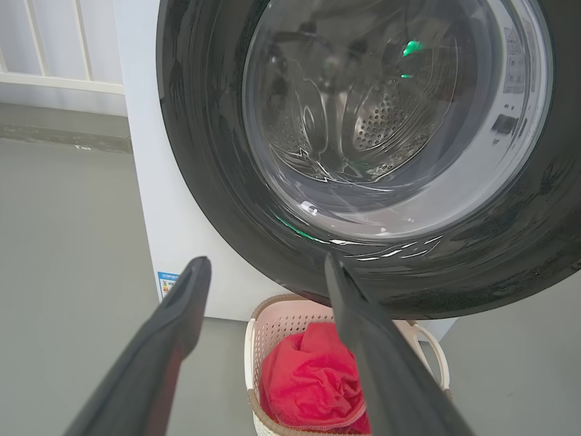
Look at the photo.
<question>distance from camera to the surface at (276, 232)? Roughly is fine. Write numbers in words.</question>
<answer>Three hundred ninety-eight millimetres.</answer>
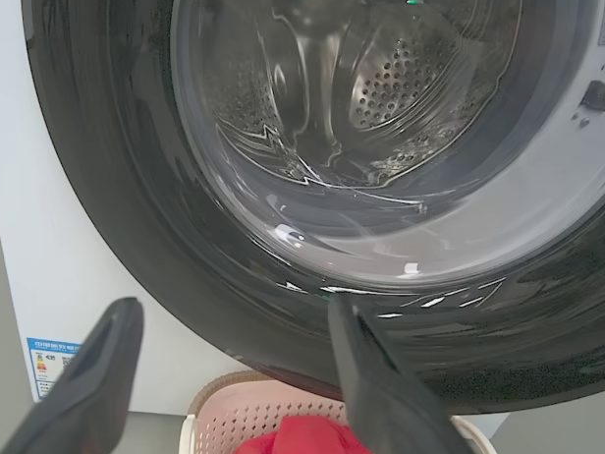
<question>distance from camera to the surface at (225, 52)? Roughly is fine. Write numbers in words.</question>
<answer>Three hundred forty-three millimetres.</answer>
